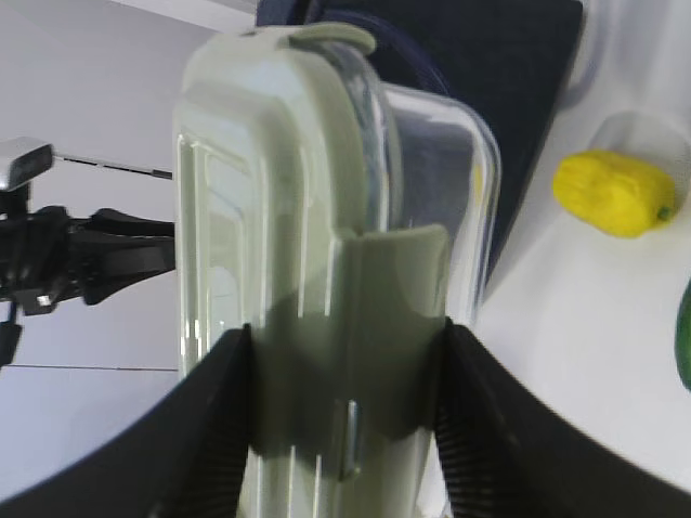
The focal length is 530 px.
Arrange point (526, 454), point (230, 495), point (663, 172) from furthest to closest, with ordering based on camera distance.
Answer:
point (663, 172) > point (230, 495) > point (526, 454)

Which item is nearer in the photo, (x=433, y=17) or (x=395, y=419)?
(x=395, y=419)

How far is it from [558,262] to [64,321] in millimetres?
1057

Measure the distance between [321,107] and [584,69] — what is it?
325mm

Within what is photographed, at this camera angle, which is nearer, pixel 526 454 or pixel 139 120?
pixel 526 454

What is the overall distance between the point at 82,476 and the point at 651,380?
12.11 inches

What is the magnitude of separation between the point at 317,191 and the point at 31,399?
1.229 meters

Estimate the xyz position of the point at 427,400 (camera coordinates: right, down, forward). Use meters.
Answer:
(0.017, 0.029, 0.109)

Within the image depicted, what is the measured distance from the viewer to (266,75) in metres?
0.108

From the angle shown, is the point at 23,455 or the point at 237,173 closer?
the point at 237,173

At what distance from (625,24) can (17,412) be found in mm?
1226

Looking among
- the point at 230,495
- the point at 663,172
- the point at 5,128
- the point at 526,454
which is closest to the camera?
the point at 526,454

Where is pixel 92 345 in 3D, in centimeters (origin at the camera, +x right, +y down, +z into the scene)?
(-53.3, 18.1, 113.8)

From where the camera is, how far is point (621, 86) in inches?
12.97

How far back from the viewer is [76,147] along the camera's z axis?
1113 millimetres

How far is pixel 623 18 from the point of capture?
0.333 m

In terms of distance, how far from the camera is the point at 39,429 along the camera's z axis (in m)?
1.116

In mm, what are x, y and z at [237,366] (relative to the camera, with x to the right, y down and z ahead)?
(-19, 19, 96)

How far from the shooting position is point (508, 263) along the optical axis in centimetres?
40.2

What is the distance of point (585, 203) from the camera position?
29.7 centimetres

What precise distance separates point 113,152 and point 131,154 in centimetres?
3.6

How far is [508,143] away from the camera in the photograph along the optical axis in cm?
35.0

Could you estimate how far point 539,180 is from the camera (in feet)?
1.253
